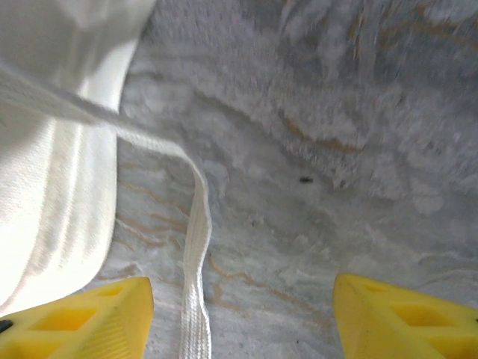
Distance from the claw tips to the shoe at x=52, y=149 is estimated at 9 cm.
